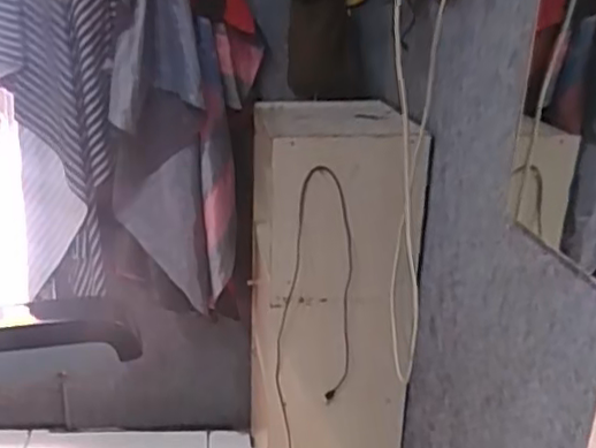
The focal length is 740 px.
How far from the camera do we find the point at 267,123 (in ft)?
5.650

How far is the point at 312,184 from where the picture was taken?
141.5 cm

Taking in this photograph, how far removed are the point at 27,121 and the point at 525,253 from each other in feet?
3.387

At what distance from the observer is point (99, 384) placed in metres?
1.964

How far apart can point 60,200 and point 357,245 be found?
2.114 ft

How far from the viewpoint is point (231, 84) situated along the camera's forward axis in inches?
63.74

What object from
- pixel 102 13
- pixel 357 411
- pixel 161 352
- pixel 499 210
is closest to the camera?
pixel 499 210

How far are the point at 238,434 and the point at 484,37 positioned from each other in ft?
4.177

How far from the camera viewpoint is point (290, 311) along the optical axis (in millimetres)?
1498

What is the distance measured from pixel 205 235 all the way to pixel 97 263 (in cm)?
26.8

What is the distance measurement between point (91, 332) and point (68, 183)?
73.7cm

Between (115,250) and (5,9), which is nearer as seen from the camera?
(5,9)

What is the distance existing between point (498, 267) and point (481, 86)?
336 mm

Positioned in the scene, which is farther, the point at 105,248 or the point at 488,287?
the point at 105,248

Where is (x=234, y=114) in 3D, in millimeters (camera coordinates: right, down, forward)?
(-146, -245, 1688)

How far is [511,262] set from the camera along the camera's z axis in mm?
1020

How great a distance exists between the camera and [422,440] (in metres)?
1.472

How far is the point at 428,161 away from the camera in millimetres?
1413

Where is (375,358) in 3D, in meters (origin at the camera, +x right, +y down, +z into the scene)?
(0.158, 0.276, 1.512)

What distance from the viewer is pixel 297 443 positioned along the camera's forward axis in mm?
1576

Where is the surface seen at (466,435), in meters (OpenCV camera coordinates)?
(0.275, 0.347, 1.215)

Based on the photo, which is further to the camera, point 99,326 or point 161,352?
point 161,352

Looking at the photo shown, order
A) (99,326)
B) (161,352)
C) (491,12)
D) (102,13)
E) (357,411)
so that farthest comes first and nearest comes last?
(161,352) > (357,411) > (102,13) > (491,12) > (99,326)
